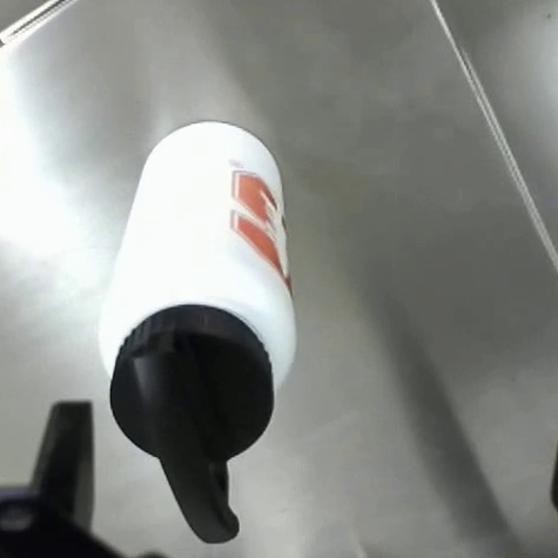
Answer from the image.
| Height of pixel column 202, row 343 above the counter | 24.5 cm |
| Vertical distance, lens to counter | 52.7 cm |
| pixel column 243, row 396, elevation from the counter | 24.7 cm |
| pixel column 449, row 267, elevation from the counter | 0.0 cm |
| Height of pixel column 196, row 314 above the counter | 23.1 cm |
